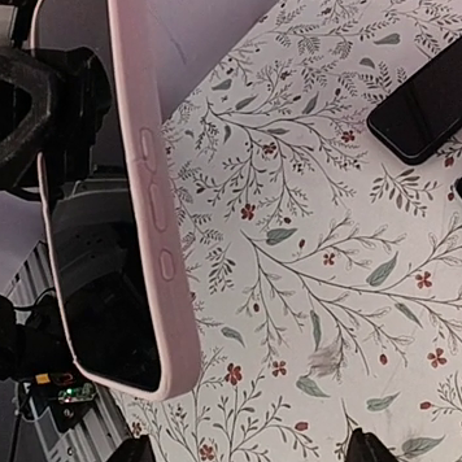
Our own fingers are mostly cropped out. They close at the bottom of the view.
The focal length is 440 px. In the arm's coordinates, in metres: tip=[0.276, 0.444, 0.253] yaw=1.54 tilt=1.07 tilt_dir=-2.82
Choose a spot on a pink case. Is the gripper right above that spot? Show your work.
Pink case: at (138, 94)
Going straight down, the gripper lands at: (428, 447)
Offset right in the picture ≈ -0.003 m
Offset up in the picture ≈ 0.081 m
Picture right, in the arm's axes = (cos(yaw), sin(yaw)) = (cos(1.54), sin(1.54)) = (0.031, 1.000)
Picture up, in the arm's axes = (-sin(yaw), cos(yaw)) = (-1.000, 0.031)
Move = offset right · picture right + offset up · picture up = -0.003 · (0.031, 1.000) + 0.081 · (-1.000, 0.031) = (-0.081, 0.000) m
Goal = tip + move = (0.276, 0.444) + (-0.081, 0.000) = (0.195, 0.444) m
Distance to move = √((-0.081)² + 0.000²) = 0.081 m
Lined up (within 0.02 m)? 0.081 ≥ 0.02, so no
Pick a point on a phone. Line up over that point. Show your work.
Phone: at (440, 97)
Going straight down, the gripper lands at: (428, 447)
Offset right in the picture ≈ 0.075 m
Offset up in the picture ≈ 0.283 m
Picture right, in the arm's axes = (cos(yaw), sin(yaw)) = (cos(1.54), sin(1.54)) = (0.031, 1.000)
Picture up, in the arm's axes = (-sin(yaw), cos(yaw)) = (-1.000, 0.031)
Move = offset right · picture right + offset up · picture up = 0.075 · (0.031, 1.000) + 0.283 · (-1.000, 0.031) = (-0.281, 0.084) m
Goal = tip + move = (0.276, 0.444) + (-0.281, 0.084) = (-0.005, 0.528) m
Distance to move = √((-0.281)² + 0.084²) = 0.293 m
Lined up already (within 0.02 m)? 0.293 ≥ 0.02, so no
